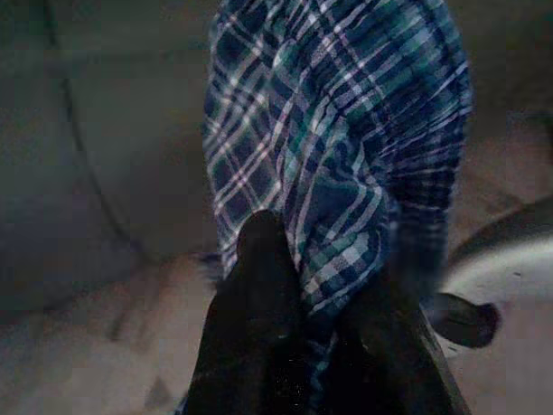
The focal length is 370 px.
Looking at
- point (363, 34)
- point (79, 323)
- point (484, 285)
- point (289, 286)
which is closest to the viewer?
point (289, 286)

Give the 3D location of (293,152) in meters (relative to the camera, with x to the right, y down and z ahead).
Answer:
(0.004, -0.012, 0.078)

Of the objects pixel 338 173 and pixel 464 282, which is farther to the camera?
pixel 464 282

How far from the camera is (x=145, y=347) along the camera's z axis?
29.34 inches

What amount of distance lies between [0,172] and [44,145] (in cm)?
5.4

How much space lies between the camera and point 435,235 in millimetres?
114

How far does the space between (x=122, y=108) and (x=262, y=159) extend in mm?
395

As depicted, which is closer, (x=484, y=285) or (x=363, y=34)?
(x=363, y=34)

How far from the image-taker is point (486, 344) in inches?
16.66

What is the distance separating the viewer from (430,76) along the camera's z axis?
0.085 meters

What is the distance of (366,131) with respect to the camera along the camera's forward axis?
85 mm

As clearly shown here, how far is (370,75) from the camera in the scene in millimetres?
83

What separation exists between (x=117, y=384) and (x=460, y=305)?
0.649 metres

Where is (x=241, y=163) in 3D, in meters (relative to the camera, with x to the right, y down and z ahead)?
(-0.013, -0.017, 0.139)

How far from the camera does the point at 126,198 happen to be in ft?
1.507

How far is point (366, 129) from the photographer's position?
0.280ft

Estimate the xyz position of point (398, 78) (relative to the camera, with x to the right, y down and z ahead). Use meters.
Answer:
(0.028, -0.030, 0.084)

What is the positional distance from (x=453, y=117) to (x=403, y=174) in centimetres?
2.0

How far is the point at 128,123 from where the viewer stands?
449 millimetres

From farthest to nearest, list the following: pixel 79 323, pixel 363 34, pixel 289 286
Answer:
pixel 79 323, pixel 363 34, pixel 289 286

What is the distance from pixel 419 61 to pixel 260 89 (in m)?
0.057

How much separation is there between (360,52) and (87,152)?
42.3 centimetres
